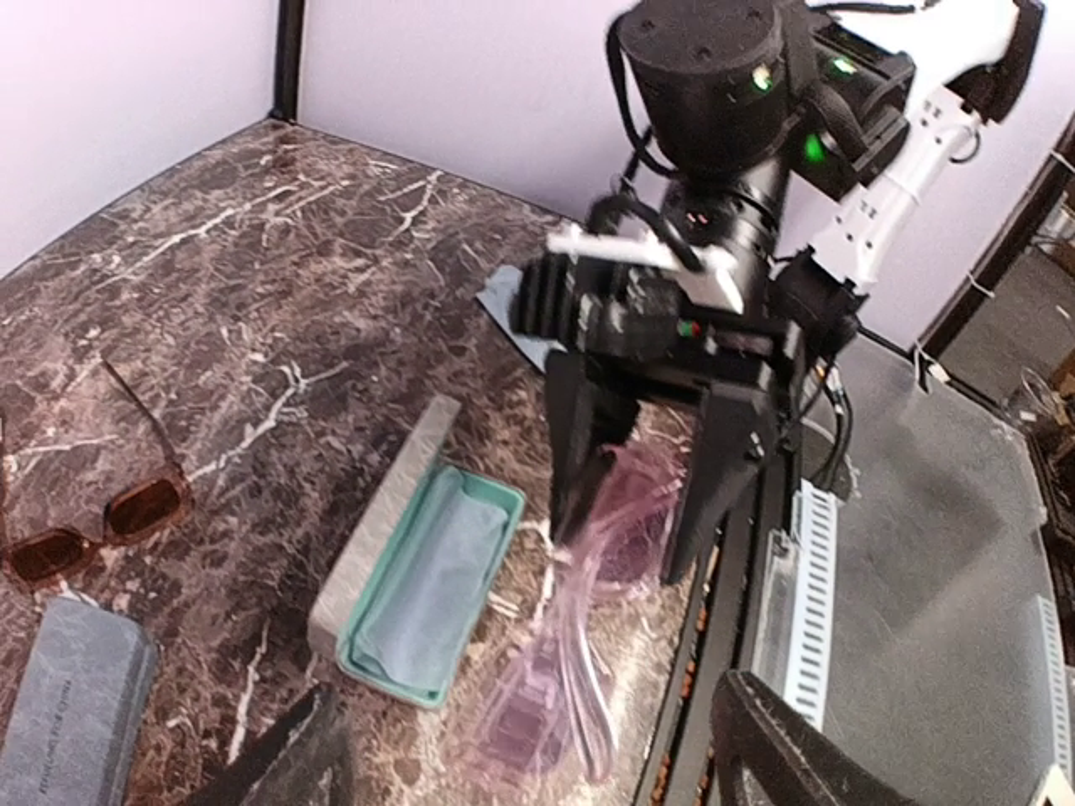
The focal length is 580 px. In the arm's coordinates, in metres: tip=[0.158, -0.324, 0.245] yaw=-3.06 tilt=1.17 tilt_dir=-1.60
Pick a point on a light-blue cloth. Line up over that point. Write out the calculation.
Light-blue cloth: pixel (412, 630)
Going straight down, the gripper lands at: (424, 791)
Gap right in the image ≈ -0.013 m
Gap up in the image ≈ 0.094 m
Image right, in the arm's axes = (cos(yaw), sin(yaw)) = (cos(-3.06), sin(-3.06)) = (-0.997, -0.082)
Image up, in the arm's axes = (-sin(yaw), cos(yaw)) = (0.082, -0.997)
Move = gap right × image right + gap up × image up = -0.013 × (-0.997, -0.082) + 0.094 × (0.082, -0.997) = (0.021, -0.093) m
New position = tip + move = (0.158, -0.324) + (0.021, -0.093) = (0.179, -0.417) m
Length of the move = √(0.021² + (-0.093)²) = 0.095 m
Lined up before the move (within 0.02 m)? 0.095 ≥ 0.02, so no
